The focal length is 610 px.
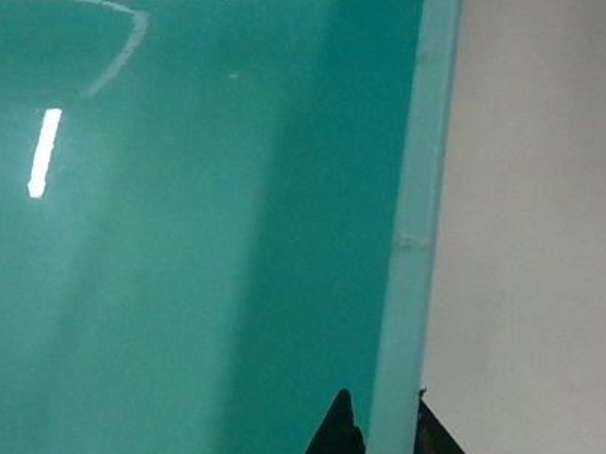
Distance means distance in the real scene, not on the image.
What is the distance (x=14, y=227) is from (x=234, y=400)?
0.084m

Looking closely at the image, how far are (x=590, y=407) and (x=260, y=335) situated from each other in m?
0.159

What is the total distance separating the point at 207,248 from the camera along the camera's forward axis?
16.4cm

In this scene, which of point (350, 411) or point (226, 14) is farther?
point (226, 14)

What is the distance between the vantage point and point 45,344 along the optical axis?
0.538ft

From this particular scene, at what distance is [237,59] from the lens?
0.589 ft

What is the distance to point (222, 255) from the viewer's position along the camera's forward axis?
162 millimetres

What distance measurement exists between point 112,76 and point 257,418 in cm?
11.1

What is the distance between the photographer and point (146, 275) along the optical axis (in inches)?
6.49

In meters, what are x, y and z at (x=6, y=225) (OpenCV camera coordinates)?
(-0.085, 0.000, 0.177)

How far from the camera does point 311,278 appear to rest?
0.156m

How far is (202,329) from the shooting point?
0.516 ft

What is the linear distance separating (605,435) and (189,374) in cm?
17.4

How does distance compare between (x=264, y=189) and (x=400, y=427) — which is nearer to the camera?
(x=400, y=427)

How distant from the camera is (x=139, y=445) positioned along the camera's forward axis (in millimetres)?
150

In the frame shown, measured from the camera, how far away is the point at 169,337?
0.158 meters

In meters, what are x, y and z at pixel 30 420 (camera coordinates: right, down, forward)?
(-0.072, 0.051, 0.158)

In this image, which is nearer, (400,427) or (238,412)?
(400,427)

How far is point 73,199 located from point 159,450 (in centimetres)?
7.5

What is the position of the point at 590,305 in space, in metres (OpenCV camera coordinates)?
(0.126, 0.034, 0.258)

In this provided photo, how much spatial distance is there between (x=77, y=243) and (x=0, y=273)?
0.024m
